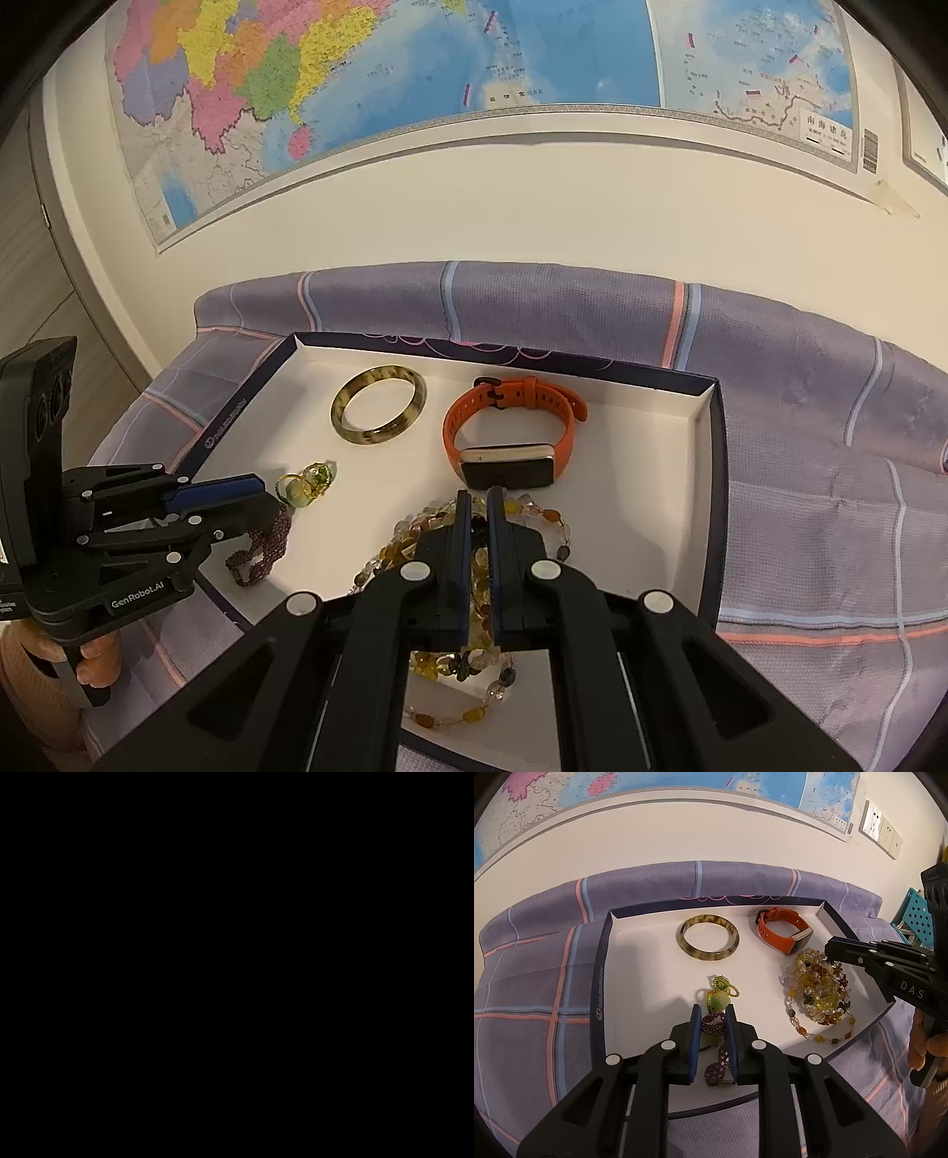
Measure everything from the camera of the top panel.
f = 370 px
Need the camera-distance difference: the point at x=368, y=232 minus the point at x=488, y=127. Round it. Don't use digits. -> Ten centimetres
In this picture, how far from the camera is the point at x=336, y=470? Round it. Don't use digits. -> Twenty centimetres
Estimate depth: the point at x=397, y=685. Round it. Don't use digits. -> Five centimetres
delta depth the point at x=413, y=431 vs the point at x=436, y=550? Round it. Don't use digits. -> Twelve centimetres
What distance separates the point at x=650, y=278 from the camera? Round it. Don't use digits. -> Twenty-one centimetres
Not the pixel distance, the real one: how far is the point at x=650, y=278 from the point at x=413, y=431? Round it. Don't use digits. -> Eighteen centimetres
